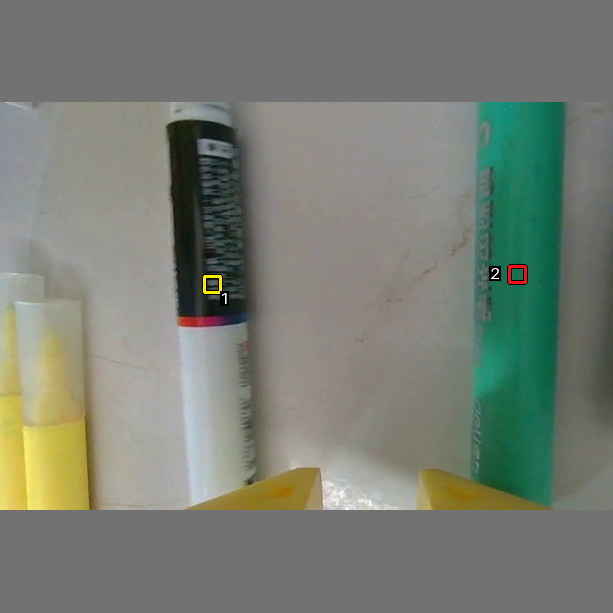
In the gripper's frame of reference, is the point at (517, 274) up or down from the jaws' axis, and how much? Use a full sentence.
The up/down offset of the point at (517, 274) from the tool axis, in the end effector's frame, is 4.6 cm up.
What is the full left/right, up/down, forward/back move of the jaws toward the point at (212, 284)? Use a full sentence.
The end effector reaches the point at (212, 284) with its fingertips after moving 3.6 cm left, 3.6 cm up and 2.5 cm forward.
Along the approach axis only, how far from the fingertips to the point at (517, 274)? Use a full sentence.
The remaining forward travel before the fingers are even with the point at (517, 274) is 0.5 cm.
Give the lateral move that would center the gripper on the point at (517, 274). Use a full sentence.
I need to move sideways to line up with the point at (517, 274), and the move is 2.5 cm right.
